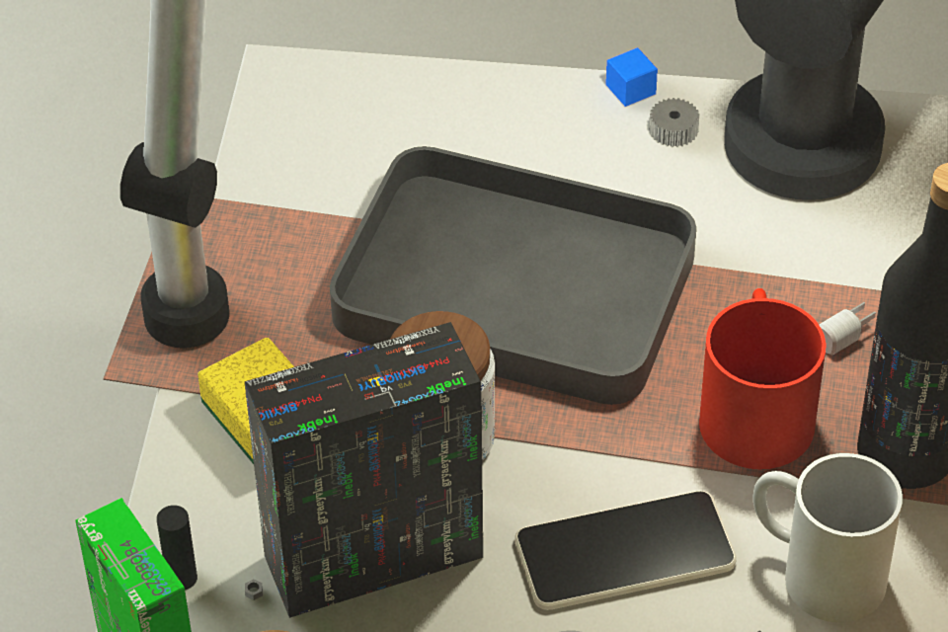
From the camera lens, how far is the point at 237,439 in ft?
6.749

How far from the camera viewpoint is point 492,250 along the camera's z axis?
2197 millimetres

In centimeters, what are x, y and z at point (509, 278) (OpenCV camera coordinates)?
(2.9, -3.0, 217.5)

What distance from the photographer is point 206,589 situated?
77.79 inches

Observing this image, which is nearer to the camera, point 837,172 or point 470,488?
point 470,488

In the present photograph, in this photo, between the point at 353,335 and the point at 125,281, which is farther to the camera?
the point at 125,281

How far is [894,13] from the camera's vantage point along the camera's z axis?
3.551 m

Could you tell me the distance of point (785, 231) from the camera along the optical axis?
221.5 cm

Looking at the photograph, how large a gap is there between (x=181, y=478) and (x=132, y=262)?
1.245m

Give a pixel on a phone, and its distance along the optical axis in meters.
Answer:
[624, 549], 1.986 meters

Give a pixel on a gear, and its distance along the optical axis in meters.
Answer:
(673, 122), 2.276 meters

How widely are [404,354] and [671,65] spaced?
66.84 inches

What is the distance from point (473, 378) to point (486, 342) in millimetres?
151

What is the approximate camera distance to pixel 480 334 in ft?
6.545

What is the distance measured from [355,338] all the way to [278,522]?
296mm

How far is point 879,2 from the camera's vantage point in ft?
6.979

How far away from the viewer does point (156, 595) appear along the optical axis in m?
1.754

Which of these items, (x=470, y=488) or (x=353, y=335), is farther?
(x=353, y=335)

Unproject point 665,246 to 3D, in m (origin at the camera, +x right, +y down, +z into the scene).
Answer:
(0.159, -0.058, 2.198)
